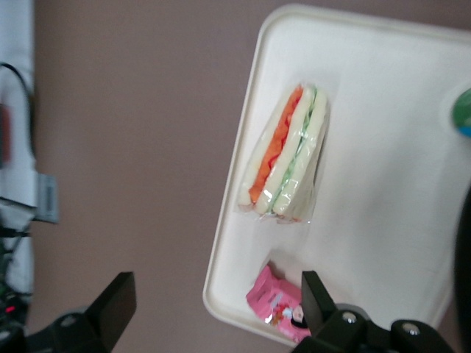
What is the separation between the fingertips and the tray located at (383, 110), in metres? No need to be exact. About 0.23 metres
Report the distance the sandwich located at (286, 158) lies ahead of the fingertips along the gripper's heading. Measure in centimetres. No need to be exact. About 11 centimetres
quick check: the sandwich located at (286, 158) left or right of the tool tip Right
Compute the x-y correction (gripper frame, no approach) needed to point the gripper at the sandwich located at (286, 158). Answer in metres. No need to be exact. Right 0.05 metres; up 0.06 metres
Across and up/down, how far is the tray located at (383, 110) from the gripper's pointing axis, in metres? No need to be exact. Right 0.15 metres; up 0.10 metres
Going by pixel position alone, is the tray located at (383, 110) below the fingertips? No
